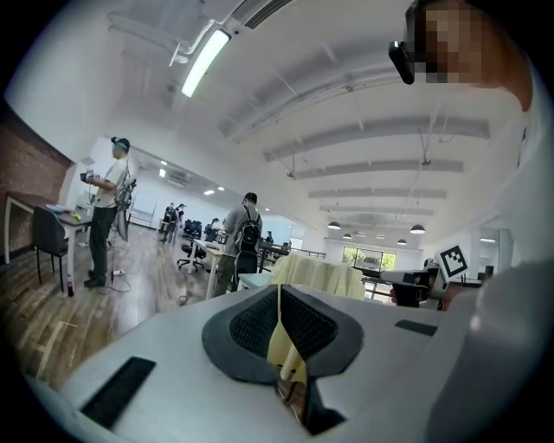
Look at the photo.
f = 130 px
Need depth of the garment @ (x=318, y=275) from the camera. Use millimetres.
488
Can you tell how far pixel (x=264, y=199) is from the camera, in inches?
174.9
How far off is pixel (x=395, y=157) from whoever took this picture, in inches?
106.9
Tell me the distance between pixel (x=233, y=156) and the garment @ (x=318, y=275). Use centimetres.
381.0
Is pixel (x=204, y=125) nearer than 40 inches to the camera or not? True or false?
false
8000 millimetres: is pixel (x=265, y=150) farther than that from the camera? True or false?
false
